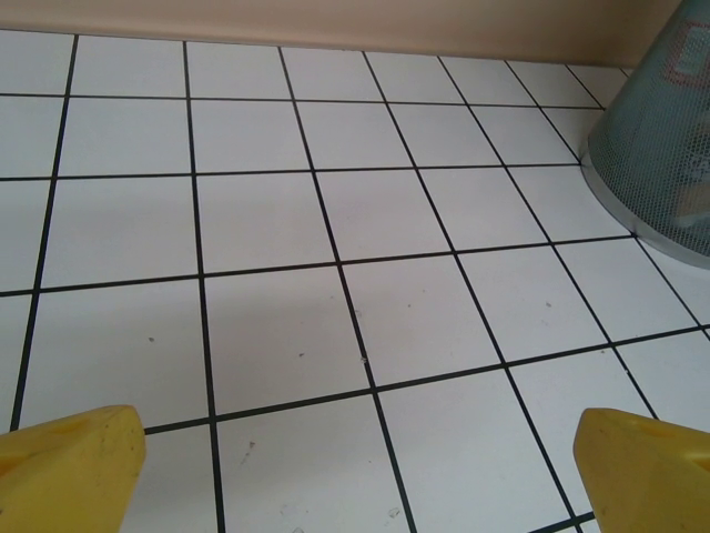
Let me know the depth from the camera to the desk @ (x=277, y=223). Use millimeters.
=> 344 millimeters
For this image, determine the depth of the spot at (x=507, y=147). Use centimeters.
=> 46.6 centimeters
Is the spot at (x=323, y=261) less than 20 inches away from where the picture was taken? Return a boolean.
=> True
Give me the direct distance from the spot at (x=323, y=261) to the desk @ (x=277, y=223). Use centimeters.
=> 4.9 centimeters
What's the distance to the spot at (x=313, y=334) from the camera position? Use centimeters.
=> 29.6 centimeters
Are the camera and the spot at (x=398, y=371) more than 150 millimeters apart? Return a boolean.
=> True
